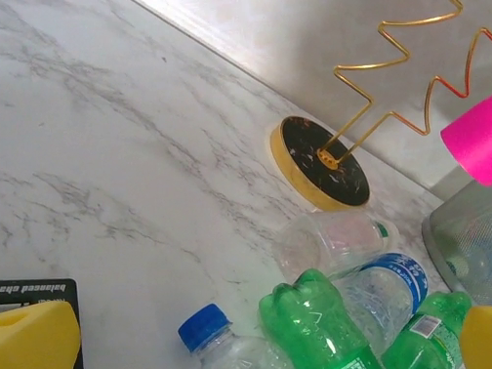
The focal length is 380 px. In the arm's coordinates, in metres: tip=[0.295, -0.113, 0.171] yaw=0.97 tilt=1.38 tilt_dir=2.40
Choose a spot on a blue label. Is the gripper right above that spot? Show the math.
Blue label: at (401, 265)
Spot straight below the gripper: below the picture
Offset right in the picture ≈ 0.225 m
Offset up in the picture ≈ 0.182 m
Picture right, in the arm's axes = (cos(yaw), sin(yaw)) = (cos(0.97), sin(0.97)) = (0.565, 0.825)
Picture up, in the arm's axes = (-sin(yaw), cos(yaw)) = (-0.825, 0.565)
Move = offset right × picture right + offset up × picture up = 0.225 × (0.565, 0.825) + 0.182 × (-0.825, 0.565) = (-0.023, 0.288) m
New position = tip + move = (0.295, -0.113) + (-0.023, 0.288) = (0.272, 0.175) m
Distance to move = √((-0.023)² + 0.288²) = 0.289 m
Lined up (within 0.02 m)? 0.289 ≥ 0.02, so no
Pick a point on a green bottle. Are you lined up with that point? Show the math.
Green bottle: at (424, 358)
Spot straight below the gripper: below the picture
Offset right in the picture ≈ 0.244 m
Offset up in the picture ≈ 0.100 m
Picture right, in the arm's axes = (cos(yaw), sin(yaw)) = (cos(0.97), sin(0.97)) = (0.565, 0.825)
Picture up, in the arm's axes = (-sin(yaw), cos(yaw)) = (-0.825, 0.565)
Move = offset right × picture right + offset up × picture up = 0.244 × (0.565, 0.825) + 0.100 × (-0.825, 0.565) = (0.055, 0.258) m
New position = tip + move = (0.295, -0.113) + (0.055, 0.258) = (0.350, 0.145) m
Distance to move = √(0.055² + 0.258²) = 0.264 m
Lined up (within 0.02 m)? 0.264 ≥ 0.02, so no
